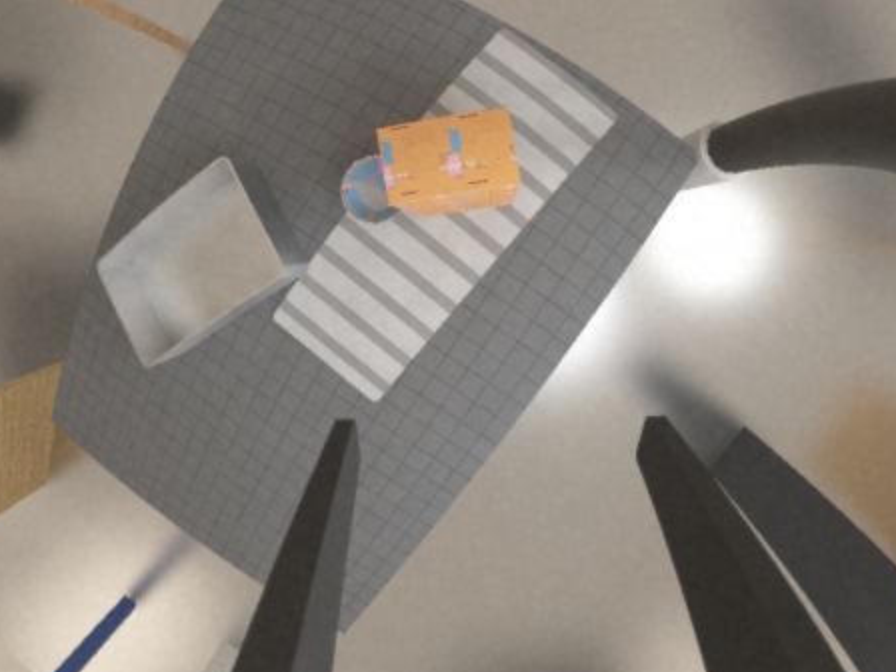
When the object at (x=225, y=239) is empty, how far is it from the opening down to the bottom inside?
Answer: about 9 cm
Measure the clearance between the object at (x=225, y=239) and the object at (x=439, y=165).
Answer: about 18 cm
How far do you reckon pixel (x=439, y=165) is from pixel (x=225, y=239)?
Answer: about 44 cm
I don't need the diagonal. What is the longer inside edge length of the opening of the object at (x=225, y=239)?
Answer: about 28 cm
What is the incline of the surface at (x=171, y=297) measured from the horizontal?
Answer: about 0 degrees
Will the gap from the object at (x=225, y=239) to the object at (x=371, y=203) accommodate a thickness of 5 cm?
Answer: yes
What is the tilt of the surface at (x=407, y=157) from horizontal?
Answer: about 0 degrees
